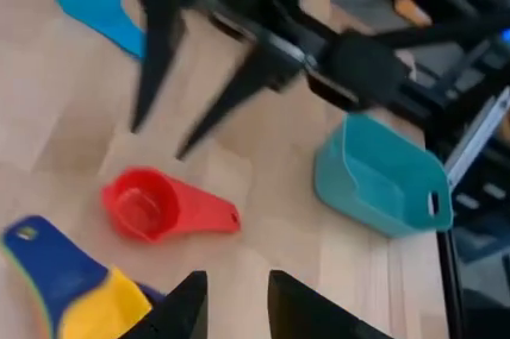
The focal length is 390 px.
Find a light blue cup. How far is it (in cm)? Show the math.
Pixel: (380, 180)
Edge pixels: (323, 146), (452, 218)
Size in pixels = √((452 - 323)² + (218 - 146)²) = 148 px
Physical size ≈ 16.6 cm
Distance from the camera = focal length × physical size / size in pixels = 390 × 16.6 / 148 = 43.7 cm
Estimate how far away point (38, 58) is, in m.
0.35
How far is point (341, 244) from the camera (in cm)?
41.9
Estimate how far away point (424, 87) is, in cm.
59.5
